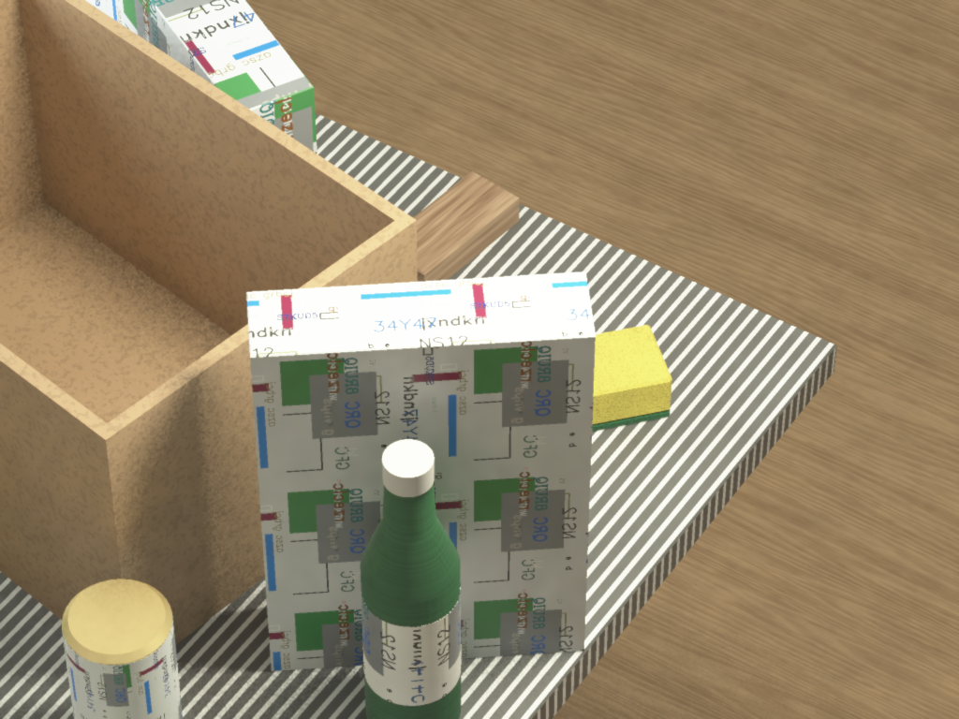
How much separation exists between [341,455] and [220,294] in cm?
35.2

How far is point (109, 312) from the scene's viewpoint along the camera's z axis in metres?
2.372

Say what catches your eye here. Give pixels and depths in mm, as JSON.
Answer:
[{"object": "block", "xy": [462, 226], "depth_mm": 2402}]

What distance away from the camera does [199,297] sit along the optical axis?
2.360 metres

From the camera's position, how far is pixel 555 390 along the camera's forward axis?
198.8cm

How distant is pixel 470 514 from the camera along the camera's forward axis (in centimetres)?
206.0

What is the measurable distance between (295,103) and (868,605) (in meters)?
1.258

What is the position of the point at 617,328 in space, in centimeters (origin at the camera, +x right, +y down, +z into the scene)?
(9.6, -2.2, 236.6)

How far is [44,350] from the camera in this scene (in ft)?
7.696

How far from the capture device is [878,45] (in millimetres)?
3905

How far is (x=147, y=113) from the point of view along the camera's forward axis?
7.459ft

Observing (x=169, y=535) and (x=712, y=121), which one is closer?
(x=169, y=535)

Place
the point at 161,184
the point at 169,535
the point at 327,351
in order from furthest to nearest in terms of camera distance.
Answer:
the point at 161,184
the point at 169,535
the point at 327,351

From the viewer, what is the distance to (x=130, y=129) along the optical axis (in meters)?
2.302

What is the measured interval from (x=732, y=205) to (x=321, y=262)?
155.3 cm

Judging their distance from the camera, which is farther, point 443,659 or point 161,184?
point 161,184

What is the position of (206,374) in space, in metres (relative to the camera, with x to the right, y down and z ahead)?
(-0.163, 0.009, 2.034)

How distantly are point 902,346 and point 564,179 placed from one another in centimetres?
43.6
